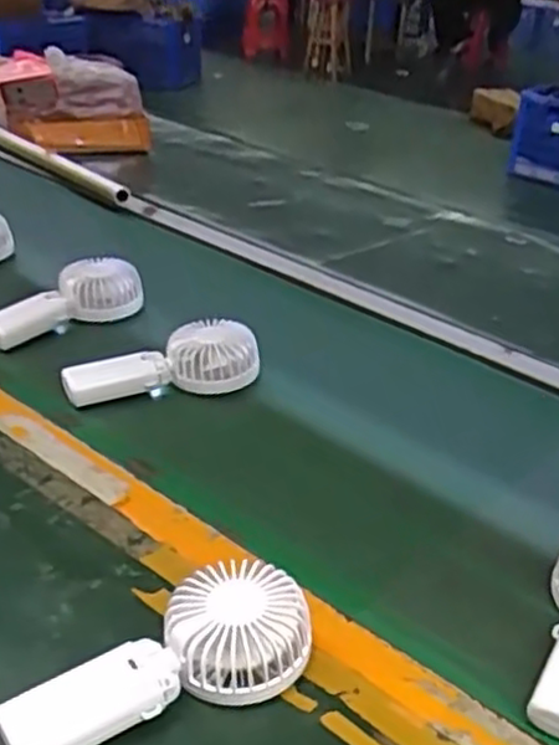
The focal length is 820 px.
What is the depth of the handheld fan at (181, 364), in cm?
79.3
